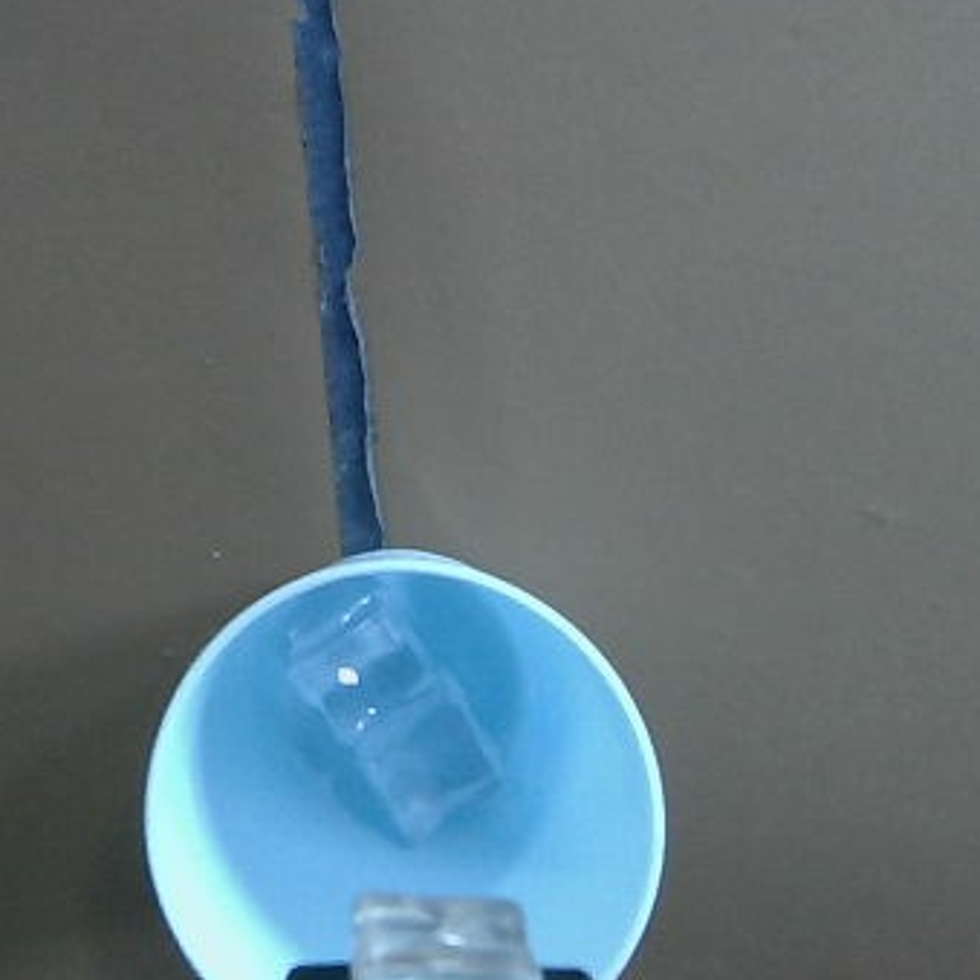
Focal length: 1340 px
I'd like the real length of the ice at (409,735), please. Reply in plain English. Looks like 47 mm.
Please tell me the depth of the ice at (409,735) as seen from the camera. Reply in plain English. Roughly 275 mm.
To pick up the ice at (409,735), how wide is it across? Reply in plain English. roughly 29 mm
